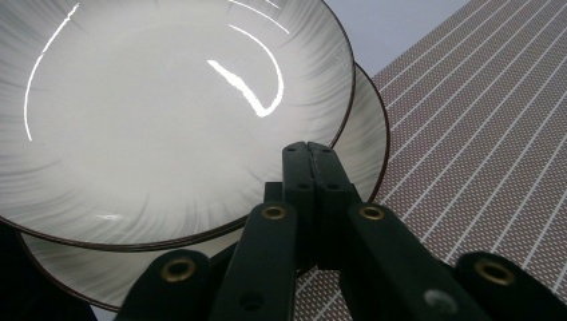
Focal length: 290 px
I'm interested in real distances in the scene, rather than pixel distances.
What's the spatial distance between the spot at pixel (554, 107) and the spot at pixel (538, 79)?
That's roughly 27mm.

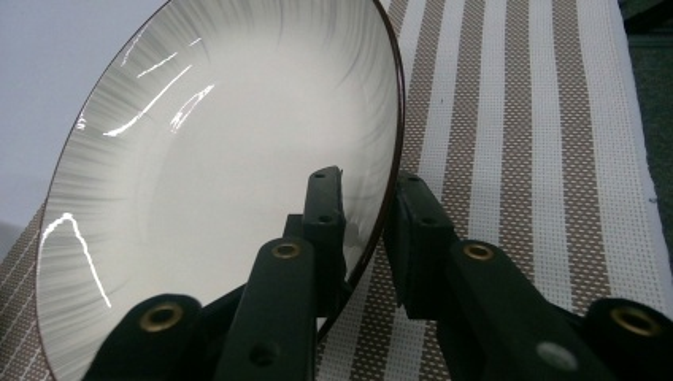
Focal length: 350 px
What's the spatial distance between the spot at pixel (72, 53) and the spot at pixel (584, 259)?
That's roughly 391mm.

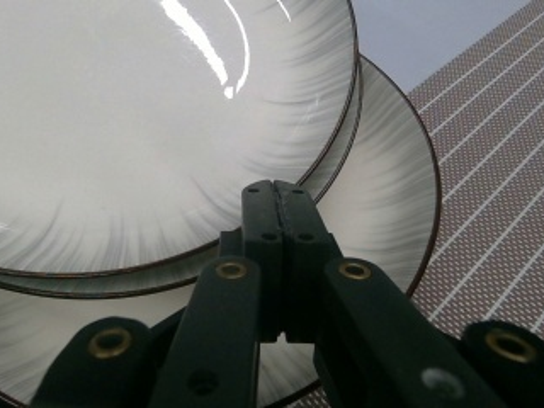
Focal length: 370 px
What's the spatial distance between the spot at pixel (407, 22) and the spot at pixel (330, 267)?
That's roughly 219mm.

